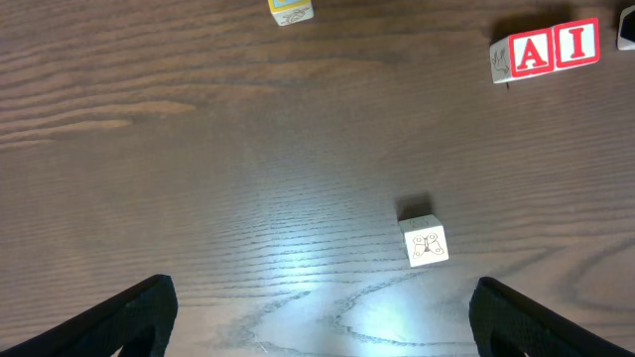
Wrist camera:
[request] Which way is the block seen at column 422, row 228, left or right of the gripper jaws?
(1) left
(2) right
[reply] (2)
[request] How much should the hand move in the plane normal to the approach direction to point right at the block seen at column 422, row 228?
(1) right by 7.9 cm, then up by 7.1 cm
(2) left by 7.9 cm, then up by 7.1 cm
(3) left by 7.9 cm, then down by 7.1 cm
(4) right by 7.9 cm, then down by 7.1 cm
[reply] (4)
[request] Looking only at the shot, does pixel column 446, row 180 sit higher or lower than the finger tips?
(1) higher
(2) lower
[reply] (1)
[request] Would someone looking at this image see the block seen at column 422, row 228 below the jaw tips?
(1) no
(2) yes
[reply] (1)
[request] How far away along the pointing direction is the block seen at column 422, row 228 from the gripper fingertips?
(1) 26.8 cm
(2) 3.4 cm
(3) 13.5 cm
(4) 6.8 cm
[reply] (3)
